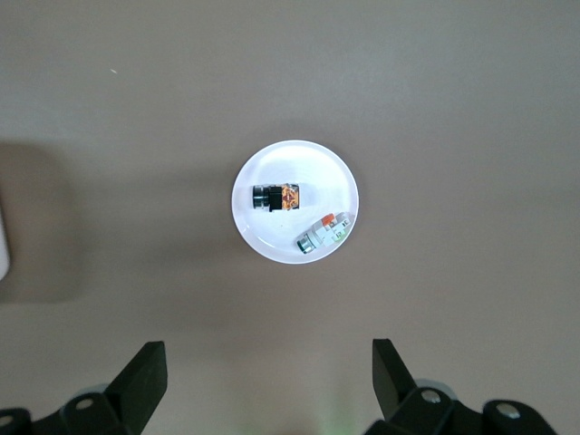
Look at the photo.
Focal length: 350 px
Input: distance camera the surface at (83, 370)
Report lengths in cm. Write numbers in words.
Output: sixty-one centimetres
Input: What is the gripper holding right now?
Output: Nothing
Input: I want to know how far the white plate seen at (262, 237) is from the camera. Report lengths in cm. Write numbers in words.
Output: fifty-four centimetres
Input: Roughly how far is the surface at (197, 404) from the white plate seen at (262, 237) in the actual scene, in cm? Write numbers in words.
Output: thirty-four centimetres
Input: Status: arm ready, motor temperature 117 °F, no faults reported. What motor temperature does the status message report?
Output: 117 °F
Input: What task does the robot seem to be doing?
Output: It seems to be picking up or placing small items on a round dish.
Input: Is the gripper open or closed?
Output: The gripper is open, with its two black fingers spread apart.
